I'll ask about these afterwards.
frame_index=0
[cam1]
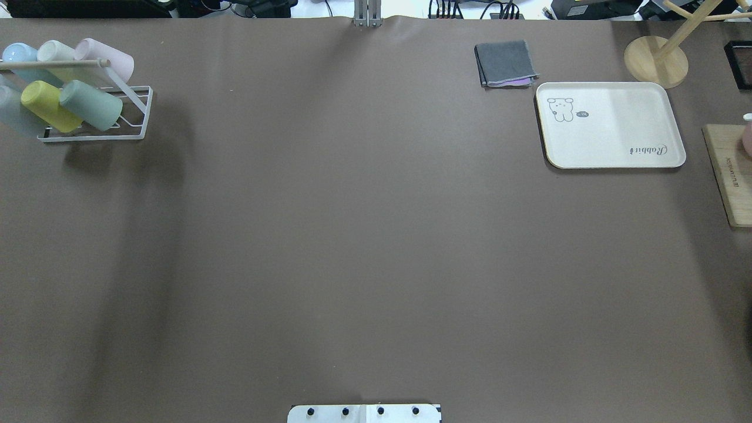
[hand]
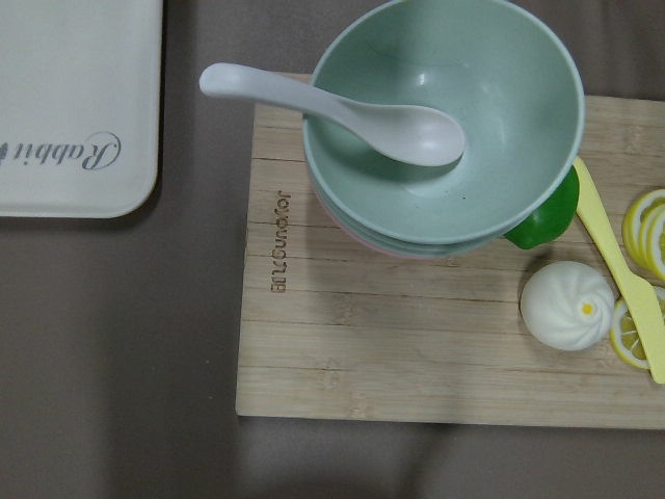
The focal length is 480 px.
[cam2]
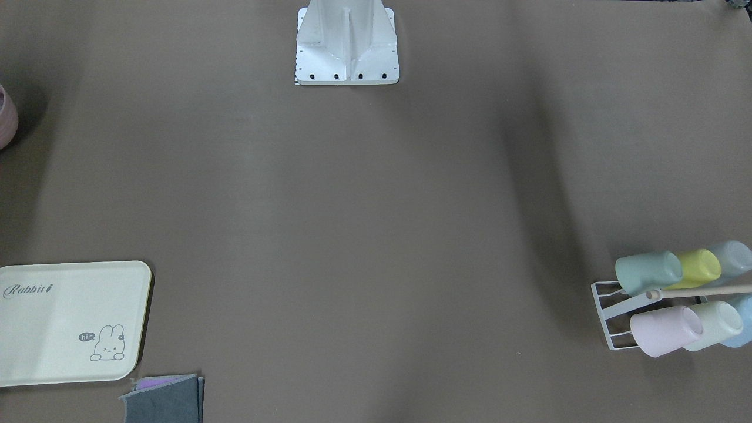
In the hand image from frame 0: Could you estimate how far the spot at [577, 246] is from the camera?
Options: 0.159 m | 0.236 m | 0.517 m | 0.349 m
0.349 m
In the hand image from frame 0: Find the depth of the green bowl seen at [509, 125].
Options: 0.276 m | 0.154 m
0.276 m
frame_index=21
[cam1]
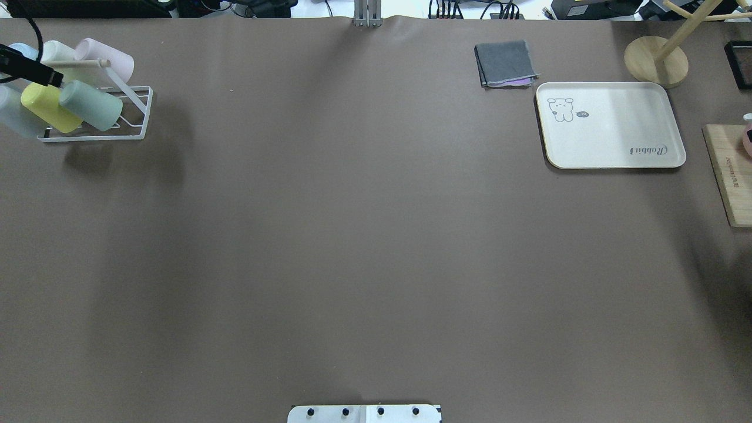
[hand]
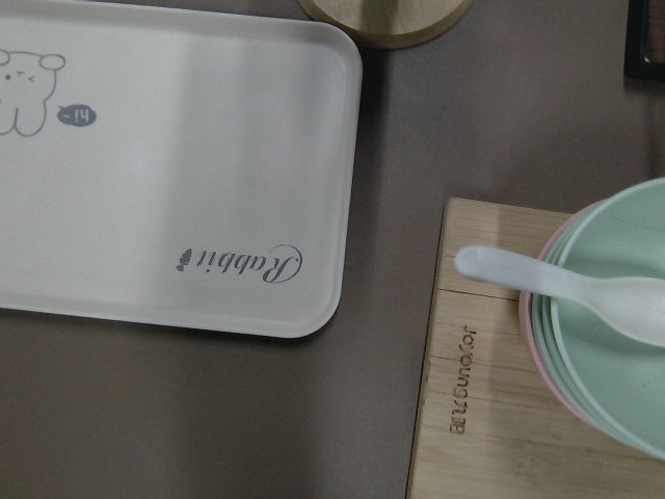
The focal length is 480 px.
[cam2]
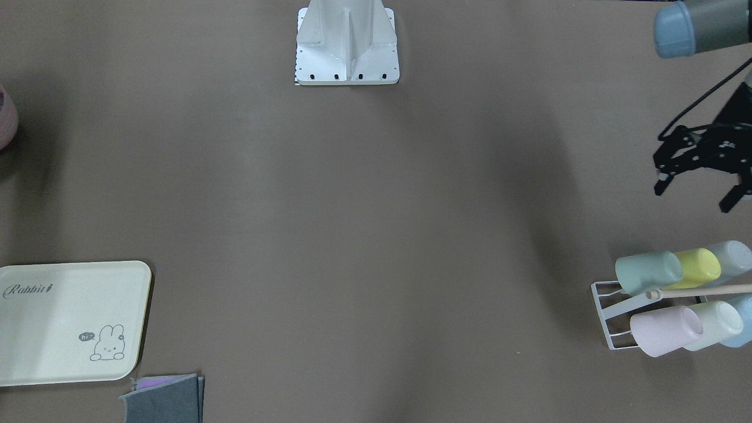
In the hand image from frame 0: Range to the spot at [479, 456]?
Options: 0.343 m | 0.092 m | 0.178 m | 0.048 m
0.343 m
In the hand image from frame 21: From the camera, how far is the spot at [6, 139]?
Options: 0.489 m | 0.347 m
0.347 m
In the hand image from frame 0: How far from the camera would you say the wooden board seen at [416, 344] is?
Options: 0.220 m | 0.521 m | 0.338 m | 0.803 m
0.338 m
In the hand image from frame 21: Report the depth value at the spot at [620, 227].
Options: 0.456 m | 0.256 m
0.256 m
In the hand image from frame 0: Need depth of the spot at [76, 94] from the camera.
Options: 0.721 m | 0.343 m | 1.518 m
0.343 m
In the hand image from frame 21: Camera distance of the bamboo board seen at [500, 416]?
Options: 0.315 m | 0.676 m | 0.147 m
0.315 m
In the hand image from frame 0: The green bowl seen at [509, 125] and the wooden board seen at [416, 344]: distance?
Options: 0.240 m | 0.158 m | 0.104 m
0.158 m
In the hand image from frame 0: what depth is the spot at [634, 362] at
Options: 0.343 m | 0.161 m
0.343 m
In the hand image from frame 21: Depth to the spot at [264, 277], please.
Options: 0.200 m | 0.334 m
0.334 m
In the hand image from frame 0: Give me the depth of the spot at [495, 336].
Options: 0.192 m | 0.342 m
0.342 m
